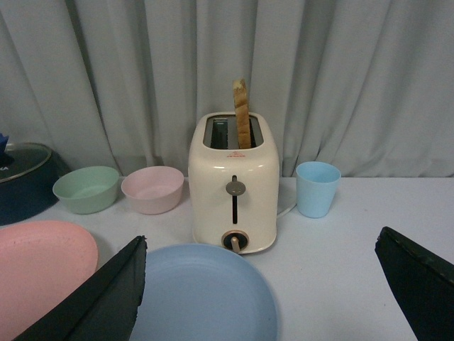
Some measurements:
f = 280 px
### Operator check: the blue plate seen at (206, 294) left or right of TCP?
Left for the blue plate seen at (206, 294).

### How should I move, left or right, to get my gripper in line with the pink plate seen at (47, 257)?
For the pink plate seen at (47, 257), it's left.

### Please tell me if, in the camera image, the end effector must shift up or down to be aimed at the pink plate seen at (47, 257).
Down from the camera's view.

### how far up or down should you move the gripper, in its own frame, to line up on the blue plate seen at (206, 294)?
A correction of 25.2 centimeters down.

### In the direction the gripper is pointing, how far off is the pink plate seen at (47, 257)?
23.1 centimeters from the fingertips.

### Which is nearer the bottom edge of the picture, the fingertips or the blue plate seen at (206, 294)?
The blue plate seen at (206, 294) is closer to the bottom edge than the fingertips.

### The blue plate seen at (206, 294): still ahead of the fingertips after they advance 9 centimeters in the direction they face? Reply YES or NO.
YES

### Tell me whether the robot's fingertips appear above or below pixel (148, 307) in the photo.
In the photo, the robot's fingertips are above pixel (148, 307).

